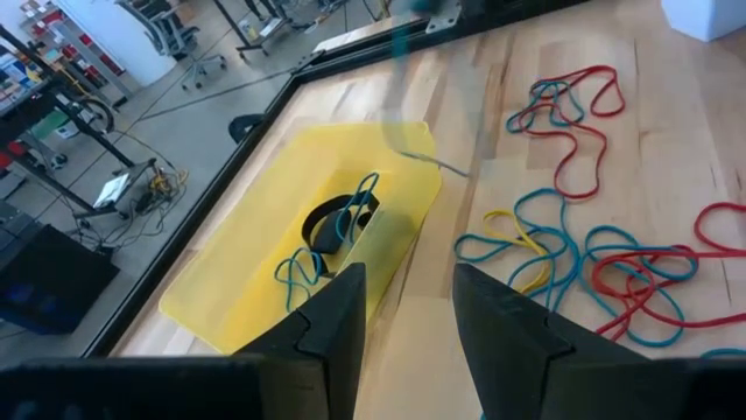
1. Should you shift left or right to be lined up with the translucent yellow bin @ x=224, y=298?
left
2. From the gripper's perspective, how far above or below its aim is the translucent yellow bin in centimetres? Round it.
17 down
3. Determine the axial distance between the fingertips and the translucent yellow bin. Report lengths in centimetres. Round it. Digits only.
25
